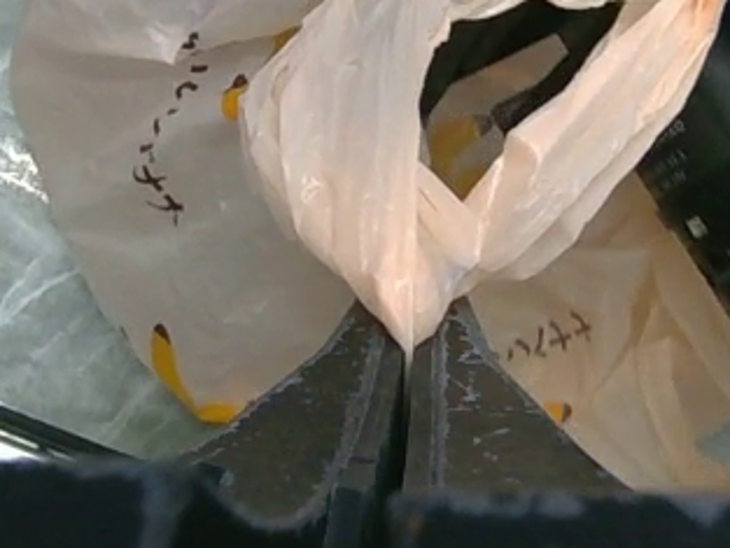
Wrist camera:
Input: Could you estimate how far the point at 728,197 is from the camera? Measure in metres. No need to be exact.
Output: 0.22
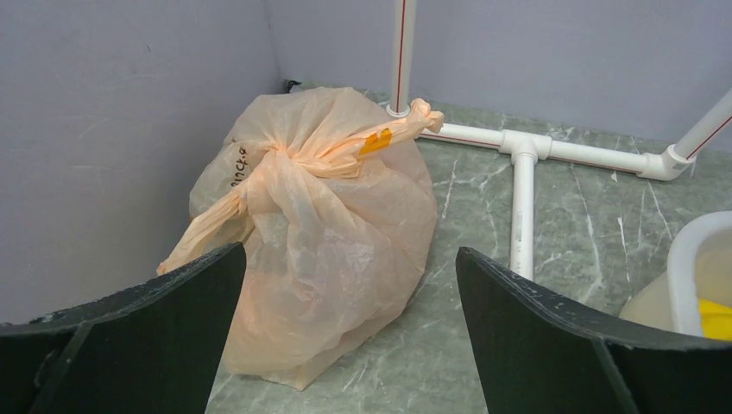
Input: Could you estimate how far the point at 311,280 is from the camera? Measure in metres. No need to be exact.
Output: 0.31
